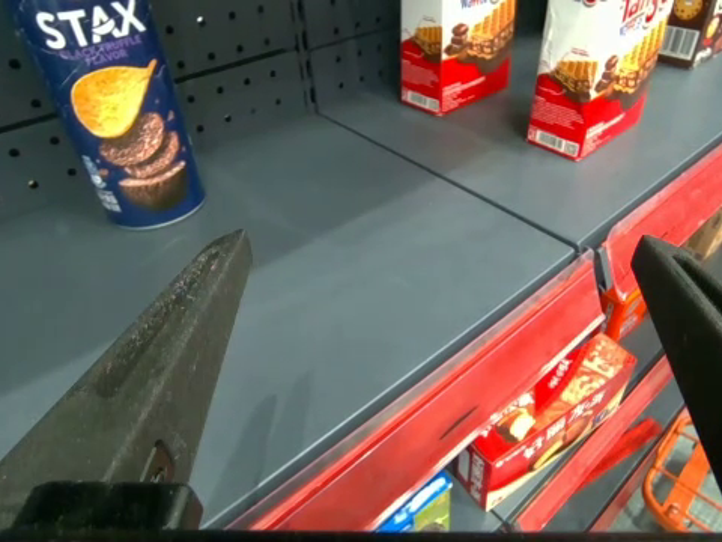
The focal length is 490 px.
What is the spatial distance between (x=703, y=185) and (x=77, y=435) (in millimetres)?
418

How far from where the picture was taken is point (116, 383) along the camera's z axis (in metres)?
0.081

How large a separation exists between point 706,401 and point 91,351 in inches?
11.39

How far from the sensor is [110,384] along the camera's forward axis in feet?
0.265

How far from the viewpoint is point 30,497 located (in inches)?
2.56

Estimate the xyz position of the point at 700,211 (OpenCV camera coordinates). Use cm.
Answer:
(26.0, -4.6, 35.4)

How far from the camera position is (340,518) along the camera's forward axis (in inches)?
8.96

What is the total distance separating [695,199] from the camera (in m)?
0.348

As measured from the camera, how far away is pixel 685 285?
96 millimetres

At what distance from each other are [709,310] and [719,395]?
0.053 feet

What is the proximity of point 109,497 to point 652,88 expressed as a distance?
0.537 metres

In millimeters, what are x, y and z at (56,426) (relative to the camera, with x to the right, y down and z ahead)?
(-44, 23, 75)

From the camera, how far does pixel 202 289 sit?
101mm

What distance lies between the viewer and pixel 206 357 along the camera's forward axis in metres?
0.099

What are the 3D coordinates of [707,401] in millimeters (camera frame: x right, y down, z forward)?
(66, 25, 87)

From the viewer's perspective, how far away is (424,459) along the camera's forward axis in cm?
24.8
